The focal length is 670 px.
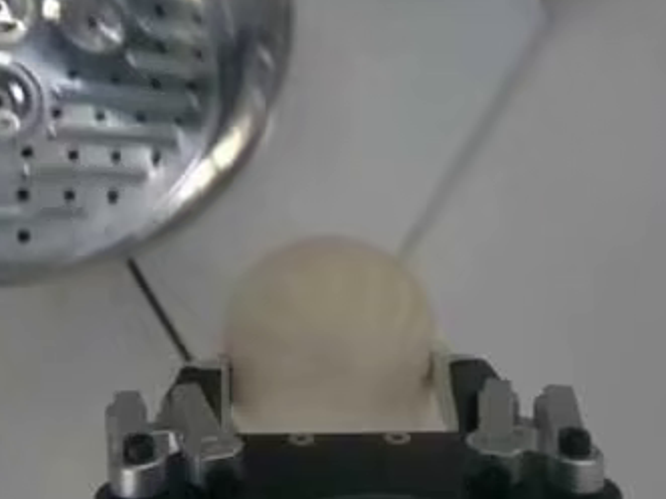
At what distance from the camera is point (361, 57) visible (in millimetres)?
672

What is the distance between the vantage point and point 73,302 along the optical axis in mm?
493

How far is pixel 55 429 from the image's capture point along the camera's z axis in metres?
0.478

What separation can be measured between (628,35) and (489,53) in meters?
0.270

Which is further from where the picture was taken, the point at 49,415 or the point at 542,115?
the point at 542,115

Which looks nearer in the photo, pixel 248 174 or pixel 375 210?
pixel 248 174

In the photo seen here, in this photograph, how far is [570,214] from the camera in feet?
2.704

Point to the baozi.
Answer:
(326, 326)

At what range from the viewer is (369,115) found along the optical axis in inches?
26.48

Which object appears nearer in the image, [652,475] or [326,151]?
[326,151]

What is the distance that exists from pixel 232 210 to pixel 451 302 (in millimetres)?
263

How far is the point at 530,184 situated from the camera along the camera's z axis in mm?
794

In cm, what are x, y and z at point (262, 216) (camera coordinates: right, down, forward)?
(-6.4, -3.0, 59.2)

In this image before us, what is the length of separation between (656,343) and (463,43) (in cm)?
46.9

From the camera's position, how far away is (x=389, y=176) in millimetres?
679

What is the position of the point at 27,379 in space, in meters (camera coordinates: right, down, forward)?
(-0.221, 0.093, 0.470)

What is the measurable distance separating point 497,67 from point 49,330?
0.575 metres

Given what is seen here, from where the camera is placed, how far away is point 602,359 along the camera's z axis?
32.44 inches
